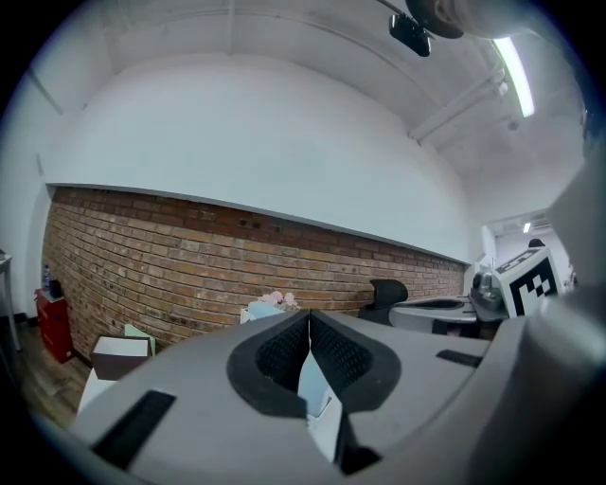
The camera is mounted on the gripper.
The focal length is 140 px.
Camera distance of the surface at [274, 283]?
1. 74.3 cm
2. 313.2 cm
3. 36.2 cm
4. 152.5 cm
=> 1
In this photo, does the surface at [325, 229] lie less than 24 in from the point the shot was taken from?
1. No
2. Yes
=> 1
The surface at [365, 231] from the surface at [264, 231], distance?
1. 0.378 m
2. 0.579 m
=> 2
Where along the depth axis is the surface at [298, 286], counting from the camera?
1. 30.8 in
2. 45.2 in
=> 1
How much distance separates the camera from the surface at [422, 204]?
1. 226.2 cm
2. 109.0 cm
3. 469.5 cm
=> 2
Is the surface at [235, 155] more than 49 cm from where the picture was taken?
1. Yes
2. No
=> 1
